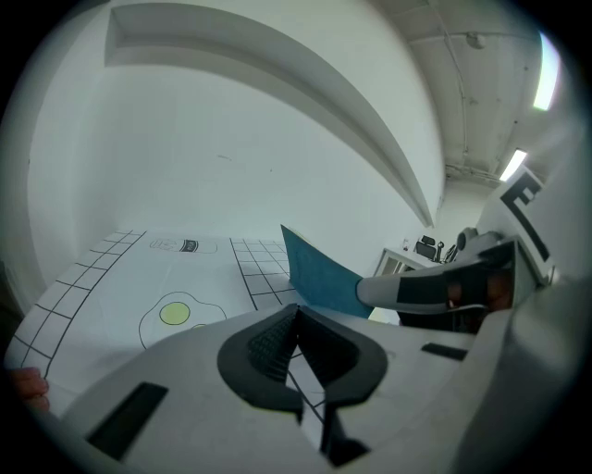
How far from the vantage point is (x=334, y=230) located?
809 millimetres

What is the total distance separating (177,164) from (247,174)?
23.7cm

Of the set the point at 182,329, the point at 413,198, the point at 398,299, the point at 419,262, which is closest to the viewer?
the point at 398,299

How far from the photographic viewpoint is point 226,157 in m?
0.40

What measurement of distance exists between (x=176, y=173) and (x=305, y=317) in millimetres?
521

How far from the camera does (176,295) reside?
18.1 cm

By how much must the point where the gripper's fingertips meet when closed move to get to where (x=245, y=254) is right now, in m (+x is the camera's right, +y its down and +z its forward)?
(-0.165, 0.000, 0.303)

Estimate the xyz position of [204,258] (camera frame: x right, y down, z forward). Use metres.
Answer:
(-0.235, 0.056, 0.319)

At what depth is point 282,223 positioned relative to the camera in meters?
0.61

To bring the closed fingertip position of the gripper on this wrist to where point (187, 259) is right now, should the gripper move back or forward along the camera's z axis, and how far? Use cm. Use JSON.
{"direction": "forward", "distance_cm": 17.8}

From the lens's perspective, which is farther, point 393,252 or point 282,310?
point 393,252

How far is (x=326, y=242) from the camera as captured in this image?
2.647ft

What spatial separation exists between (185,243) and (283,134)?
1.697 feet

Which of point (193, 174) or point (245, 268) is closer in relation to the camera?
point (245, 268)

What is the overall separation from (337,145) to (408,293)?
0.74 metres

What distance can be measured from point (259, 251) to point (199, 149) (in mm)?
392

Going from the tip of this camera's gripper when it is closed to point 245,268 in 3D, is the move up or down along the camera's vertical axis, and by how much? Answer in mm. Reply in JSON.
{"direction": "down", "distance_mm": 28}

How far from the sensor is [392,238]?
1.45 meters

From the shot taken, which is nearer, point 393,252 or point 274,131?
point 274,131

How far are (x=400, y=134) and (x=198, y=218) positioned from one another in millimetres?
1186

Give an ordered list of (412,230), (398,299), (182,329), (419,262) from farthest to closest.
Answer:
1. (412,230)
2. (419,262)
3. (182,329)
4. (398,299)

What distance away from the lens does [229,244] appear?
443 millimetres

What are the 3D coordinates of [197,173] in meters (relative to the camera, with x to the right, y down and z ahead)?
(-0.319, -0.204, 0.372)

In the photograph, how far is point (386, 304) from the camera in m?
0.10

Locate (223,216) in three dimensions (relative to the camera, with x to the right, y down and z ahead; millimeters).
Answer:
(-263, -74, 465)

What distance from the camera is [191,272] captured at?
0.822 feet

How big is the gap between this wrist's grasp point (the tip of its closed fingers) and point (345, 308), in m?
0.07
